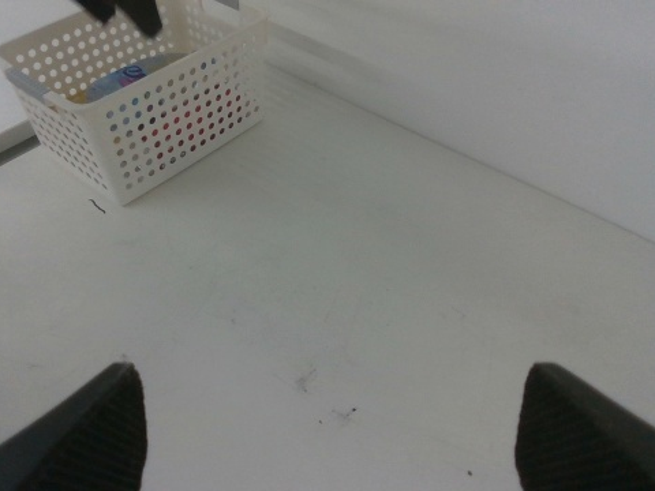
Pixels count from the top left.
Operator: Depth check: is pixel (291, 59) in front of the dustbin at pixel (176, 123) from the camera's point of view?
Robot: No.
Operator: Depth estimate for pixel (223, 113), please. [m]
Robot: 0.730 m.
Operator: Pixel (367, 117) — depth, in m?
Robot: 0.808 m.
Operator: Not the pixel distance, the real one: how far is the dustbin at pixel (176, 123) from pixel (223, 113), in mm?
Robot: 72 mm.
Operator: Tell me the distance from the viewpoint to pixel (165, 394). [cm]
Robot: 53.0 cm.
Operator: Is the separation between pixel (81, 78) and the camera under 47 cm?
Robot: No.
